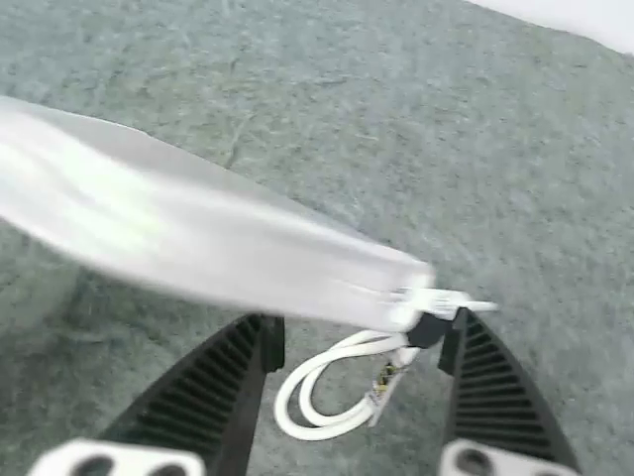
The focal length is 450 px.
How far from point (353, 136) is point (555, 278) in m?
0.184

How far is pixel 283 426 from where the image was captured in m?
0.242

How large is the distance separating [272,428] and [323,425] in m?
0.028

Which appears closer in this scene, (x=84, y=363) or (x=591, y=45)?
(x=84, y=363)

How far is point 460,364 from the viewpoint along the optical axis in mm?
106

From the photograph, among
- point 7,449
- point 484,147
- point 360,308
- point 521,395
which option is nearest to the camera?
point 521,395

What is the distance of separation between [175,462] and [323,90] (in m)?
0.350

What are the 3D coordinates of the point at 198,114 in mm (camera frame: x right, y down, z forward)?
(-102, -100, 360)

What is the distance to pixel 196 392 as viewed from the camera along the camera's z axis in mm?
96

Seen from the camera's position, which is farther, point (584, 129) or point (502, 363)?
point (584, 129)

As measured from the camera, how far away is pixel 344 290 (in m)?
0.128

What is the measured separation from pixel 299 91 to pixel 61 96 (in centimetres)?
19.0

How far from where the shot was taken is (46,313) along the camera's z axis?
0.864ft

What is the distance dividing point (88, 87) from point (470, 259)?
1.076 feet

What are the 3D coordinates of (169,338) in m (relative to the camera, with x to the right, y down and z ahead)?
(-0.090, 0.058, 0.259)

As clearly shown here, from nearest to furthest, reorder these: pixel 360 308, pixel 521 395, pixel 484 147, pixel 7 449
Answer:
pixel 521 395 < pixel 360 308 < pixel 7 449 < pixel 484 147

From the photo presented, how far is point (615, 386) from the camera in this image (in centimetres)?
27.9

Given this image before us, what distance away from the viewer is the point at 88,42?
0.388 meters

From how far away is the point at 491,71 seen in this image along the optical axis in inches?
16.05

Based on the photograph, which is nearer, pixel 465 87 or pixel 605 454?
pixel 605 454

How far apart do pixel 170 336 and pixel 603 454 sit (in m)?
0.263

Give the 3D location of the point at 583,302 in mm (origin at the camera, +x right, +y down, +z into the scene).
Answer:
(176, 44, 306)

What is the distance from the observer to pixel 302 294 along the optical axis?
122mm
